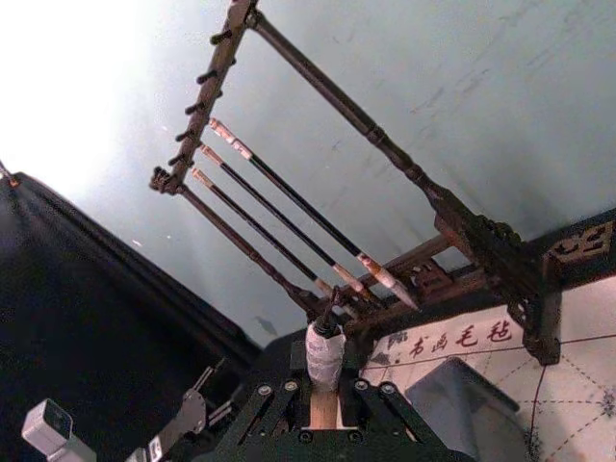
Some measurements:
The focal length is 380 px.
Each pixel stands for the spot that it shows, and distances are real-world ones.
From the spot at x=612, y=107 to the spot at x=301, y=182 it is 34.3 centimeters.
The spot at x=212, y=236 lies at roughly 79.0 centimeters from the camera.
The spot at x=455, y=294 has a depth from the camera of 34.0 centimeters.
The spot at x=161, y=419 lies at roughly 94.5 centimeters from the camera.
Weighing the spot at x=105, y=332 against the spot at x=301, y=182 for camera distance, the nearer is the spot at x=301, y=182.
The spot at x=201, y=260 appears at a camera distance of 89.6 centimeters.
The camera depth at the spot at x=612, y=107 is 29.0 centimeters.
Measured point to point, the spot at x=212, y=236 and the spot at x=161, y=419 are 51.6 centimeters apart.
